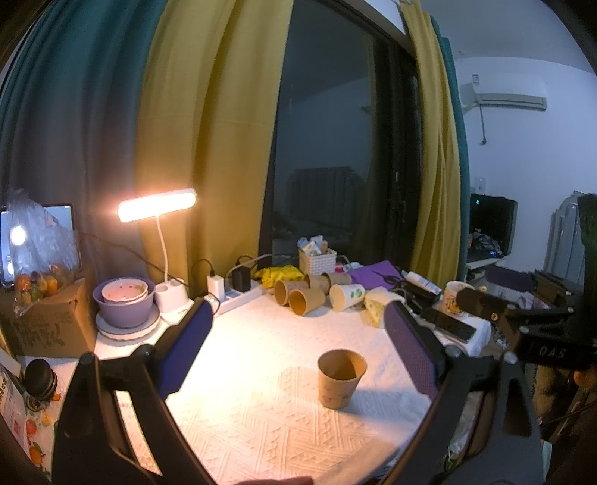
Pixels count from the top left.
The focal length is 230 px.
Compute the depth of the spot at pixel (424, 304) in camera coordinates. 56.5 centimetres.
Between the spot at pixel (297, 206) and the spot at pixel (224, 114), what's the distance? 43.7 centimetres.
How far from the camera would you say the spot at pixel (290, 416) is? 26.8 centimetres.
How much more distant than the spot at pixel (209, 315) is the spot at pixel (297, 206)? 73.0 centimetres.
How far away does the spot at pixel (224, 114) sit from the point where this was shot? 48.8 centimetres.
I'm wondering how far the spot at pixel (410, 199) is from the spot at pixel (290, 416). 118.8 centimetres.
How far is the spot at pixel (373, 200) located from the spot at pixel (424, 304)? 83.4 centimetres.
